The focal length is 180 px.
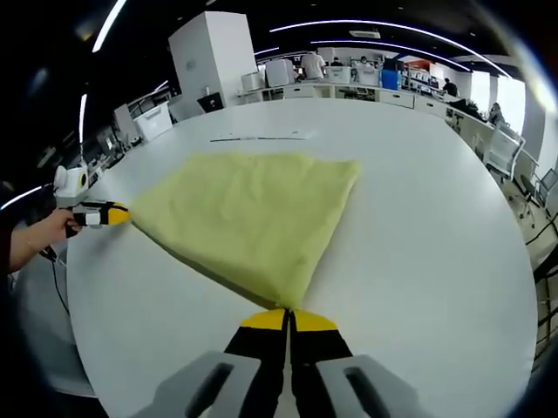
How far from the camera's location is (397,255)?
139 mm

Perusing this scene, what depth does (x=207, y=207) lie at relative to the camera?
21.5cm

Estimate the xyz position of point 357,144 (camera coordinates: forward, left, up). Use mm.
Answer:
(302, -132, 150)

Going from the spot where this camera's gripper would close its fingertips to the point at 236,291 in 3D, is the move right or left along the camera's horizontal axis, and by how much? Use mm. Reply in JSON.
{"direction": "left", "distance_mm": 52}

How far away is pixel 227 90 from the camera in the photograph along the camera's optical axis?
2128 mm

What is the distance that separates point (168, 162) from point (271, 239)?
17.92 inches

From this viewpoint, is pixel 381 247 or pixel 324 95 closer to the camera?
pixel 381 247

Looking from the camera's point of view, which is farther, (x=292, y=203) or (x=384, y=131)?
(x=384, y=131)

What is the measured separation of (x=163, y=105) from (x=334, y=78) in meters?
1.789

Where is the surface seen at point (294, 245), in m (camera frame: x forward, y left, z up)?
(0.148, -0.006, -0.017)

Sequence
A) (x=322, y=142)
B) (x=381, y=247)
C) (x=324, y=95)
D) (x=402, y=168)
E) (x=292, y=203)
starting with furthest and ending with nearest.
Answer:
(x=324, y=95) > (x=322, y=142) > (x=402, y=168) > (x=292, y=203) > (x=381, y=247)

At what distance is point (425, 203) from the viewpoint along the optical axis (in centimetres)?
17.6

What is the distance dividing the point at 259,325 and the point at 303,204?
0.133 metres

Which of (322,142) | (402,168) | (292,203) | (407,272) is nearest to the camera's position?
(407,272)

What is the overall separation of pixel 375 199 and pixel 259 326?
0.177m

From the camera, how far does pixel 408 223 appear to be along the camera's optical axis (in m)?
0.161

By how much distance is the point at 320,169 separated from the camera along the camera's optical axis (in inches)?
9.51

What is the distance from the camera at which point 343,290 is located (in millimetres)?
129

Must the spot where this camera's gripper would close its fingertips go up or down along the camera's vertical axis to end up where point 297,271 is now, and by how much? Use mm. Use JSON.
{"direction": "up", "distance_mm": 21}

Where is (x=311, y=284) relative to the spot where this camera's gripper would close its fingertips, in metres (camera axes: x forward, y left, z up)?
(0.006, -0.008, 0.010)

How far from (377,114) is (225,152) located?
0.486 metres

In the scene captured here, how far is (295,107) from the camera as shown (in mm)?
614

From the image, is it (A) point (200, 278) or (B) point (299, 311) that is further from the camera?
(A) point (200, 278)

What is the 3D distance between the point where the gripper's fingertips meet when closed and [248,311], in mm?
42

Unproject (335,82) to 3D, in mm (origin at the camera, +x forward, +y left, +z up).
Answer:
(1608, -568, 1654)

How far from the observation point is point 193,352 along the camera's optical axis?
10.4 centimetres
